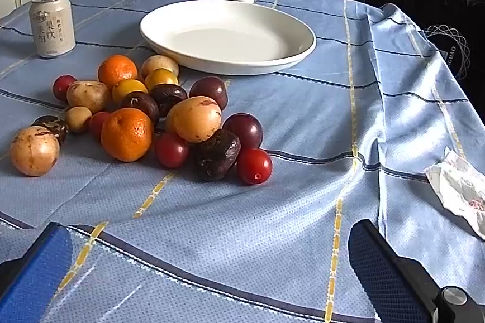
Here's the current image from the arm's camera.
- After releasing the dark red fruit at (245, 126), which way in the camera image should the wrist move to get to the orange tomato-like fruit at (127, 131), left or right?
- Left.
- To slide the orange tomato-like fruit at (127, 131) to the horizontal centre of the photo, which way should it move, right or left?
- Right.
